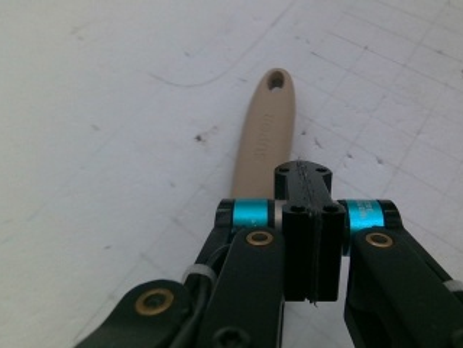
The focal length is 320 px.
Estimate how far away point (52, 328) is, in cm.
12.6
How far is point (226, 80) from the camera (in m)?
0.174
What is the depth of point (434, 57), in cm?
17.3
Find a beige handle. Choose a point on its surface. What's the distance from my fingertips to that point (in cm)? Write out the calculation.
Where the fingertips would meet: at (296, 194), depth ≈ 11.4 cm
Beige handle: at (265, 142), depth ≈ 12.4 cm
Ahead = object depth − fingertip depth = 12.4 − 11.4 = 1.0 cm
Right of the fingertips ≈ -1.1 cm
Down from the fingertips ≈ -2.0 cm
Distance = √(ahead² + right² + down²) = √(1.0² + (-1.1)² + (-2.0)²) = 2.5 cm
